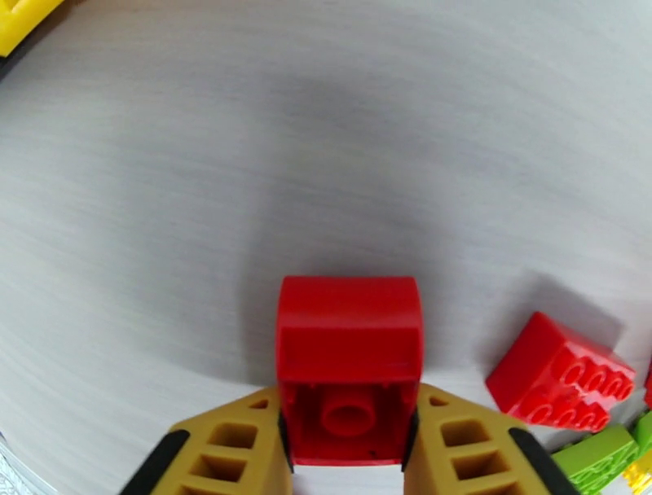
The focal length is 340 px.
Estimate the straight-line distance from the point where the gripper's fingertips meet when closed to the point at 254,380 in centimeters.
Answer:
2.8

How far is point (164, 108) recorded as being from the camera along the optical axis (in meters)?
0.075

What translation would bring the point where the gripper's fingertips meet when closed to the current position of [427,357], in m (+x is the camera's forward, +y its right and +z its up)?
(0.007, 0.026, 0.014)

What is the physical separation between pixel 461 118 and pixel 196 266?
79 mm

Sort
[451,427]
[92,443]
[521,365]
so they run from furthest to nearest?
[92,443] > [521,365] > [451,427]

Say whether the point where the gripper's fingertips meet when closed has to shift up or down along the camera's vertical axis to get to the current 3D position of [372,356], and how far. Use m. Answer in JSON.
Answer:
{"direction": "up", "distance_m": 0.025}

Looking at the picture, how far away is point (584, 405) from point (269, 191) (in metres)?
0.128

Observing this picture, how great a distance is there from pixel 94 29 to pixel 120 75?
0.076ft

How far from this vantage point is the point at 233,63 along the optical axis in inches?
2.86

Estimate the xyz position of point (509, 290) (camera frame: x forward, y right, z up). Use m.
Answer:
(0.092, 0.053, -0.014)

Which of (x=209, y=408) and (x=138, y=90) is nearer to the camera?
(x=138, y=90)

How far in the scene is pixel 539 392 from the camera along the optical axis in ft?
0.267

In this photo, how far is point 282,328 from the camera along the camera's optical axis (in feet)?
0.228

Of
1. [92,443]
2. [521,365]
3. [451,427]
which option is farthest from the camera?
[92,443]

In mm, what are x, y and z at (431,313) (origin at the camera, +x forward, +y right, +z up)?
(93, 27, -19)

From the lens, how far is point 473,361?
9.9 cm

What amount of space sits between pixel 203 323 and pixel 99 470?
14.0 centimetres

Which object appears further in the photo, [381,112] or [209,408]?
[209,408]

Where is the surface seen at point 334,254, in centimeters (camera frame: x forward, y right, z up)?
(8.7, 0.0, -0.2)

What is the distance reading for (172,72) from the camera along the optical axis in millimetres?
72

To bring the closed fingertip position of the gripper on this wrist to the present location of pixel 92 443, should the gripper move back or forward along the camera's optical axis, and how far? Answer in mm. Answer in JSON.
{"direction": "forward", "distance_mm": 20}

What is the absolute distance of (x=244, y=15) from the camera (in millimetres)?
69

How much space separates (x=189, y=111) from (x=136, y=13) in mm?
39

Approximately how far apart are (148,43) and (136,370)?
0.337 feet

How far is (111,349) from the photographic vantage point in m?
0.094

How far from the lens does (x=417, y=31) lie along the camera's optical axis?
0.235ft
